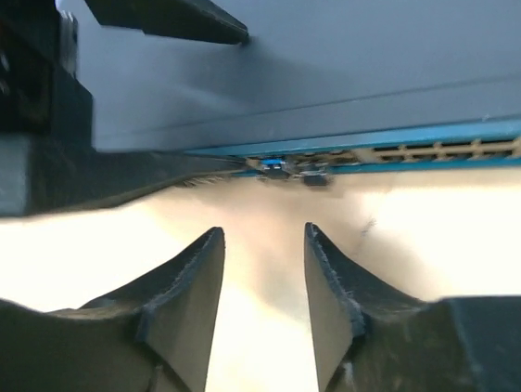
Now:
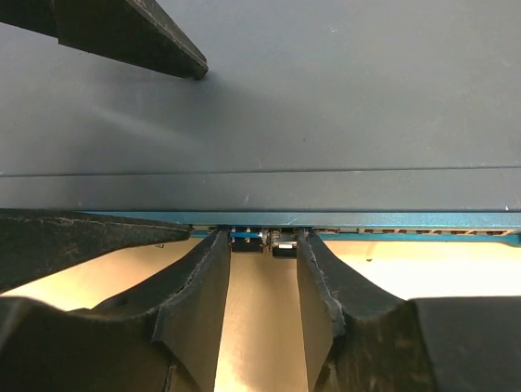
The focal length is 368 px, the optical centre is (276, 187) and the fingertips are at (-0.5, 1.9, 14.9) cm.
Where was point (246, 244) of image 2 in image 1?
[276, 170]
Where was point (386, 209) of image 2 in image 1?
[381, 128]
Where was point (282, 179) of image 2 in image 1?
[298, 114]
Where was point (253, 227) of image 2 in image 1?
[279, 154]
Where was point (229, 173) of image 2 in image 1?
[261, 113]
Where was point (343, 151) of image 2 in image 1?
[347, 86]
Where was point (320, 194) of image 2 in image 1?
[327, 122]
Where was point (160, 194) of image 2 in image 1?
[209, 136]
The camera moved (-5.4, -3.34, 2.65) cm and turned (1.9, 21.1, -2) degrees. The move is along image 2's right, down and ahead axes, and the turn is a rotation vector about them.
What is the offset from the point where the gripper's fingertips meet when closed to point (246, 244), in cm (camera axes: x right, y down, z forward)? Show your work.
Same point in image 1: (276, 170)
Lens distortion: small
With the camera's turn undone = (276, 170) rotated by (-1.9, -21.1, 2) degrees = (135, 179)
Disparity in x = 135 - 246 = -111 px
Pixels from centre = 135 - 276 = -141 px
Depth = (focal length × move right - pixels from centre × move ahead) / disparity = (368 × (-5.4) - (-141) × 2.65) / (-111) = (-1987.2 - (-373.65)) / (-111) = -1613.55 / (-111) = 14.5 cm
Right of the camera = (x - centre x) × depth / focal length = (246 - 276) × 14.5 / 368 = -1.2 cm
Down from the camera = (y - centre y) × depth / focal length = (244 - 187) × 14.5 / 368 = 2.2 cm
From the fingertips = (right, down, depth) - fingertips = (-1.2, 2.2, 14.5) - (-0.5, 1.9, 14.9) = (-0.7, 0.3, -0.4) cm
Would closing now pinch that exact spot? yes
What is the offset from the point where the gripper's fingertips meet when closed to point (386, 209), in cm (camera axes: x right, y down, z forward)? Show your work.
Same point in image 1: (381, 128)
Lens distortion: small
With the camera's turn undone = (381, 128) rotated by (-1.9, -21.1, 2) degrees = (244, 144)
Disparity in x = 244 - 386 = -142 px
Pixels from centre = 244 - 276 = -32 px
Depth = (focal length × move right - pixels from centre × move ahead) / disparity = (368 × (-5.4) - (-32) × 2.65) / (-142) = (-1987.2 - (-84.8)) / (-142) = -1902.4 / (-142) = 13.4 cm
Right of the camera = (x - centre x) × depth / focal length = (386 - 276) × 13.4 / 368 = 4.0 cm
Down from the camera = (y - centre y) × depth / focal length = (209 - 187) × 13.4 / 368 = 0.8 cm
From the fingertips = (right, down, depth) - fingertips = (4.0, 0.8, 13.4) - (-0.5, 1.9, 14.9) = (4.5, -1.1, -1.5) cm
Would closing now pinch that exact spot? maybe
